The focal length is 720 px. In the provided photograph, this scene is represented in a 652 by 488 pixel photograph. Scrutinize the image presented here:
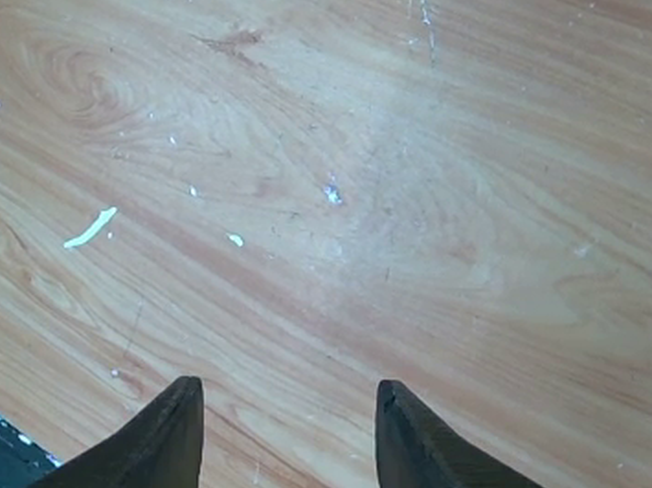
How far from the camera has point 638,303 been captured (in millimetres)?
215

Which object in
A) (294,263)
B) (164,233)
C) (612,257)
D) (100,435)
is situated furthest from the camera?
(100,435)

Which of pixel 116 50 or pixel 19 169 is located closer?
pixel 116 50

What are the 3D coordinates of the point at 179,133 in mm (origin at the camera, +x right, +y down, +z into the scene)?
(-57, -42, 276)

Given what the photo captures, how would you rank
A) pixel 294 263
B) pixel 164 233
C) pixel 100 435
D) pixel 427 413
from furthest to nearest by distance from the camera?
pixel 100 435
pixel 164 233
pixel 294 263
pixel 427 413

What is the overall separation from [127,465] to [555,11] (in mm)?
185

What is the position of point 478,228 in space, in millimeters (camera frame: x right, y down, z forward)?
(49, -5, 233)

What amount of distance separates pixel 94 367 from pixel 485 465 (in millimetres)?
243

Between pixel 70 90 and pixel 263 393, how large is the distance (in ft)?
0.484

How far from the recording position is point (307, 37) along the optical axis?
25.1 centimetres

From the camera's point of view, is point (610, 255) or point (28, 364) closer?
point (610, 255)

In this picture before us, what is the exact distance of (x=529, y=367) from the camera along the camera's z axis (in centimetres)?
23.0

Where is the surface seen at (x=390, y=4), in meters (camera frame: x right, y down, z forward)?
(0.020, -0.077, 0.238)

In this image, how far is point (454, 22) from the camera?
23.1 centimetres

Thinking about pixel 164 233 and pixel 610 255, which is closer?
pixel 610 255

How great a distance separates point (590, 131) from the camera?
217 millimetres

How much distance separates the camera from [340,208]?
252 mm

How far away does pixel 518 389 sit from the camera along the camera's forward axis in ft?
0.760

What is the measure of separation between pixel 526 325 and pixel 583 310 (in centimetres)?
1.8

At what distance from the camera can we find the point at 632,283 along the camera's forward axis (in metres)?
0.216

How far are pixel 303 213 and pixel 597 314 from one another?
0.103 metres

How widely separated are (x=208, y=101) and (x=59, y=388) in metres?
0.148

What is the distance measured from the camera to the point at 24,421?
32.6 cm
